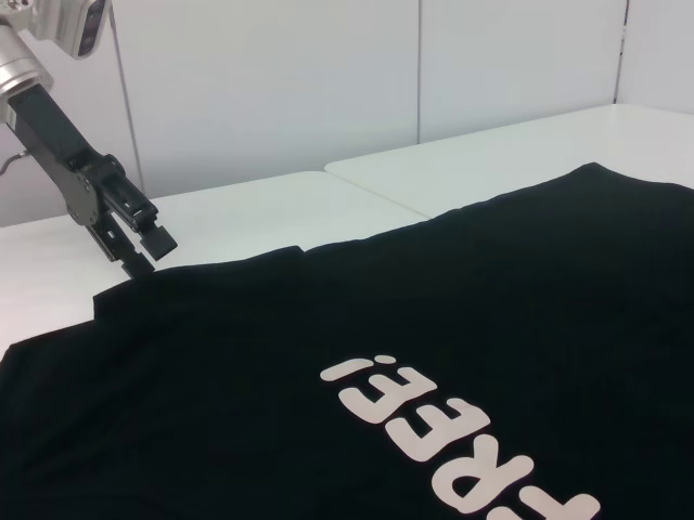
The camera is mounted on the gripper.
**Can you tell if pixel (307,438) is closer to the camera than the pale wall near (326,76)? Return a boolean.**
true

